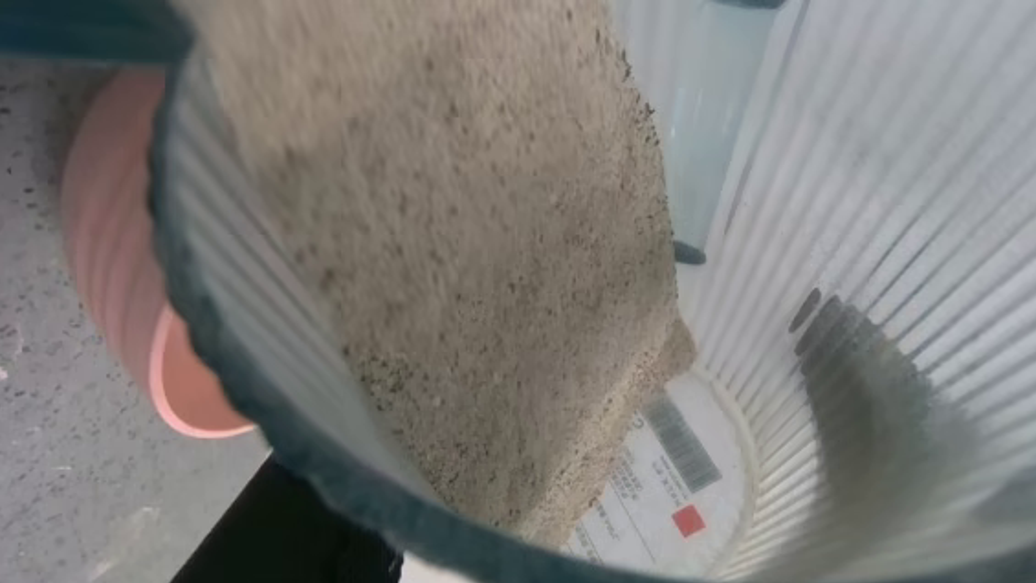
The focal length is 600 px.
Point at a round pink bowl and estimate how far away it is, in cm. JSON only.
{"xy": [116, 239], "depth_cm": 13.3}
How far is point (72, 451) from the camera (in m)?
0.254
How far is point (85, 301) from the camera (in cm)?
15.1
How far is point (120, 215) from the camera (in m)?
0.131
